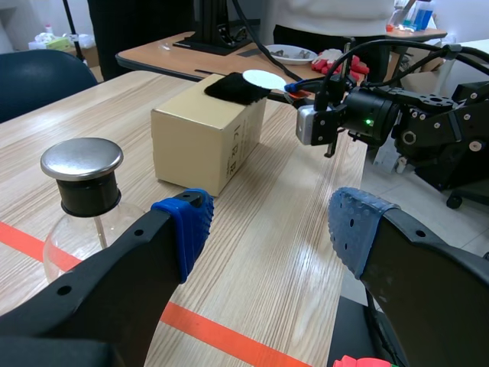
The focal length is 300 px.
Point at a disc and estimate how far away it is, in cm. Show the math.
Location: (262, 79)
Opposite edges: (242, 74), (285, 85)
Apparent span = sqrt((285 - 242)^2 + (85 - 74)^2) = 44 px
Real span: about 6.6 cm
Distance from the camera = focal length * real span / apparent span = 300 * 6.6 / 44 = 45.0 cm
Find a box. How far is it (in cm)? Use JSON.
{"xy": [203, 134], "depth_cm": 35.0}
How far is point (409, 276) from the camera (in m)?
0.09
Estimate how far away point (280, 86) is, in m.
0.44
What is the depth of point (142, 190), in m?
0.40
